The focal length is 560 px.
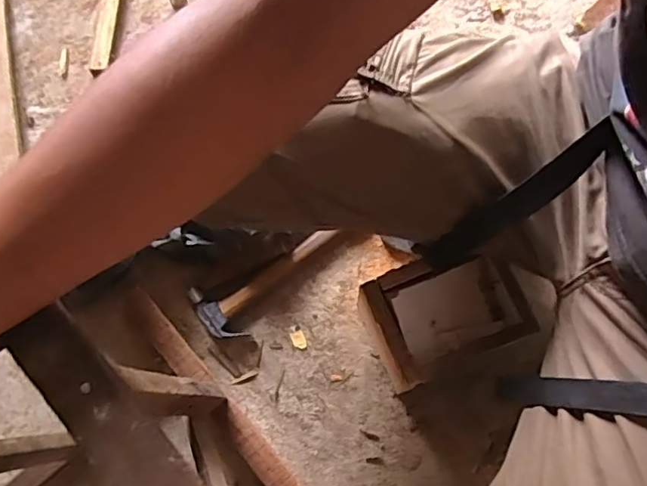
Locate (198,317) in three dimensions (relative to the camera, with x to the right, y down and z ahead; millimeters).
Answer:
(-155, 95, 691)

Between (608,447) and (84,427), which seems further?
(608,447)

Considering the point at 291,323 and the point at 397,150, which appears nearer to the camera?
the point at 397,150

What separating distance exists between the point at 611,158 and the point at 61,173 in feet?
1.111

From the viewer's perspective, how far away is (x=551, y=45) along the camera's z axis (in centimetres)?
44.6

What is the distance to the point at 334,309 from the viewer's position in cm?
70.2

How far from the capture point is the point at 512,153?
1.416 ft

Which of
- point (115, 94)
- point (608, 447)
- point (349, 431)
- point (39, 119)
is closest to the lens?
point (115, 94)

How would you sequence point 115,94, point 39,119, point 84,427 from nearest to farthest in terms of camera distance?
point 115,94 < point 84,427 < point 39,119

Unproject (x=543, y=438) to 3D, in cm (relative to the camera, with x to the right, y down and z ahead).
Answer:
(17.9, 15.9, 44.3)

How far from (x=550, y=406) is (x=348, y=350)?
0.285 meters

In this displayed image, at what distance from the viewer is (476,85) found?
43.2 cm

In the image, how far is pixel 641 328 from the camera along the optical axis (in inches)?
15.90

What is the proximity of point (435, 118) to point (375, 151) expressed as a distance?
50mm

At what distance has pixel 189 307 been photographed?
27.58 inches

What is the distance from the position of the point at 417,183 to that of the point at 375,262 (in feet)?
0.916

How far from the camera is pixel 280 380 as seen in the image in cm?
67.6

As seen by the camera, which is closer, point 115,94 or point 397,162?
point 115,94

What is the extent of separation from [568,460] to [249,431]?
347mm

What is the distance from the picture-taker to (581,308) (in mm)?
436

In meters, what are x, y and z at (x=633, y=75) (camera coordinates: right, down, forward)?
(0.152, -0.081, 0.288)

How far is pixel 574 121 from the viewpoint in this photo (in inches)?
17.04

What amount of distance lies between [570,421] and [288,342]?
0.352 metres
